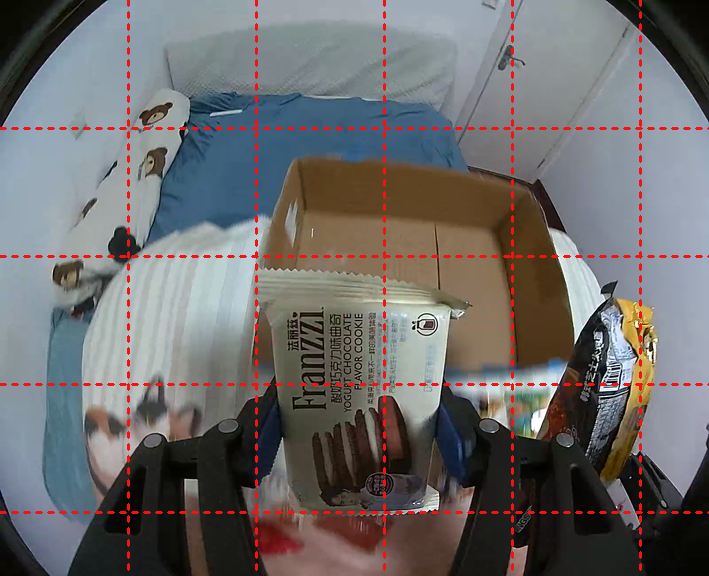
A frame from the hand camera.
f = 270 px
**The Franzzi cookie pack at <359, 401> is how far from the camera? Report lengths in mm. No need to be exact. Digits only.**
91

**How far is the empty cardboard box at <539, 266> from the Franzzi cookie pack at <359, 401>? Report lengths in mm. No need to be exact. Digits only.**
310

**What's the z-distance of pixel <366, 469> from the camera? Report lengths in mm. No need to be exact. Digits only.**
88

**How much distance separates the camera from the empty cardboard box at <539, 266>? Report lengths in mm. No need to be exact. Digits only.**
282

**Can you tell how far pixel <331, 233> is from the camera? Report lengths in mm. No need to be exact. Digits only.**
368

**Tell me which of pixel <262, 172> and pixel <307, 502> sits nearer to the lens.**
pixel <307, 502>

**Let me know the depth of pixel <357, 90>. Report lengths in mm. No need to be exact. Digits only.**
1057

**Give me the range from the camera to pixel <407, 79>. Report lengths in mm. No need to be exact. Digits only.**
983

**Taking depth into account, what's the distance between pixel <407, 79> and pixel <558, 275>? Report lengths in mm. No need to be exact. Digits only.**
1282

